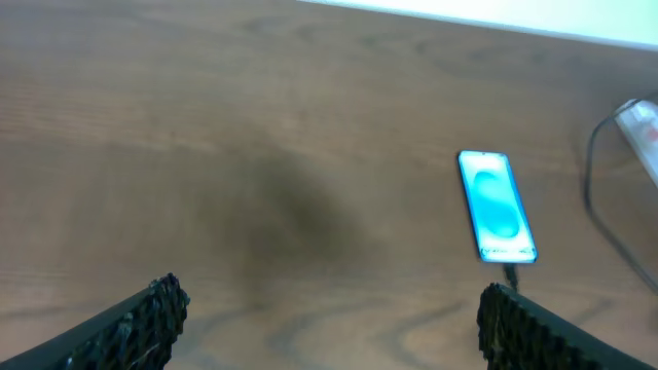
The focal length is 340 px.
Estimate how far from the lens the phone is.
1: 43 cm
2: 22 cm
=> 1
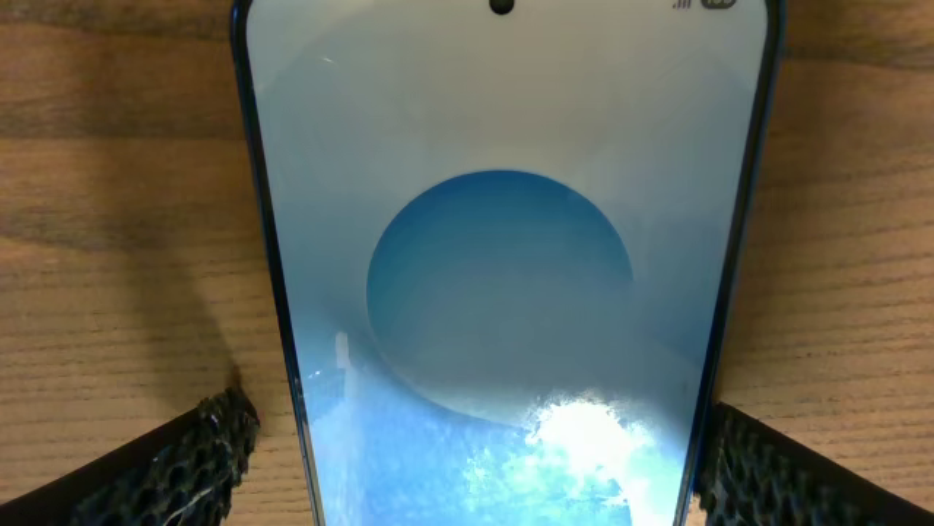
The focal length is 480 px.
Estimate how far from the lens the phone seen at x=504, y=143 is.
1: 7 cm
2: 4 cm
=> 1
